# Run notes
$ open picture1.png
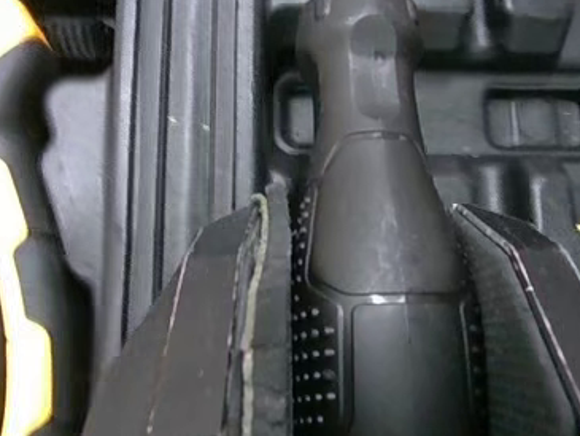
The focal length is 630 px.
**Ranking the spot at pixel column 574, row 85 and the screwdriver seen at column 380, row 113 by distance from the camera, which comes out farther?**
the spot at pixel column 574, row 85

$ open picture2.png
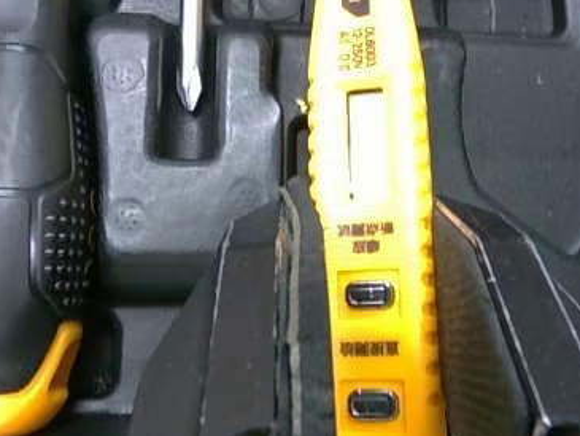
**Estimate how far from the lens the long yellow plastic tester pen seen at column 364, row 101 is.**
9.8 centimetres

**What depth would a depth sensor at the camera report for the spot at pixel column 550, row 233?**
11.8 centimetres

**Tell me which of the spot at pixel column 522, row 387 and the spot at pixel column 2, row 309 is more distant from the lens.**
the spot at pixel column 2, row 309

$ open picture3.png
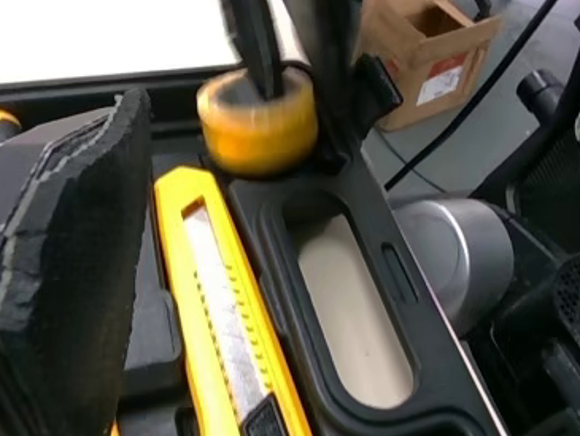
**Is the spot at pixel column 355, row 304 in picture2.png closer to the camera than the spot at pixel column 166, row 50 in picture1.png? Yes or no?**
yes

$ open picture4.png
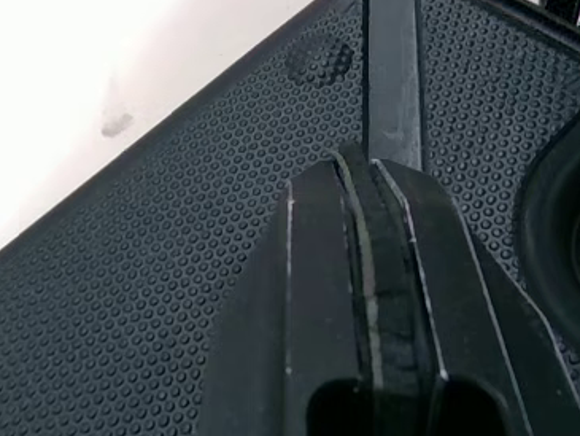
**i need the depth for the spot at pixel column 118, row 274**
11.3 centimetres

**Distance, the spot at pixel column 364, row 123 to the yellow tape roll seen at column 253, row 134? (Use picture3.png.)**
5.2 centimetres

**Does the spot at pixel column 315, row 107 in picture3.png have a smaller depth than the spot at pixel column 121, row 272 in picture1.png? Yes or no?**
no

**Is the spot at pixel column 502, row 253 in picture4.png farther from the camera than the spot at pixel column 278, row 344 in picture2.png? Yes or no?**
yes

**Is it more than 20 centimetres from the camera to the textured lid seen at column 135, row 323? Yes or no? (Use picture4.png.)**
no

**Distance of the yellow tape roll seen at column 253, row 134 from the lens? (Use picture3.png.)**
25.0 centimetres

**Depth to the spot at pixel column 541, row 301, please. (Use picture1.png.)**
6.5 centimetres

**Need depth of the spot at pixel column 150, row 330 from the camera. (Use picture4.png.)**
10.5 centimetres

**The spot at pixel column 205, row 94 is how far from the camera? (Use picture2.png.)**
11.1 centimetres

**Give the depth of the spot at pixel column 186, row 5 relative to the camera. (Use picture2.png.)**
11.3 centimetres

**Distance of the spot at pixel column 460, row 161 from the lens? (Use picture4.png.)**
10.3 centimetres

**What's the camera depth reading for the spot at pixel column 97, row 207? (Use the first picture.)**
11.5 centimetres

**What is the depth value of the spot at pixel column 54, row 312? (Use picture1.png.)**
11.0 centimetres

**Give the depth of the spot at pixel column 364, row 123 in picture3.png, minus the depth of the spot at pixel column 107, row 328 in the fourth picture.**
16.2 centimetres

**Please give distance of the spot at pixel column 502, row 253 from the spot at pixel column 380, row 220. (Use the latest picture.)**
3.3 centimetres

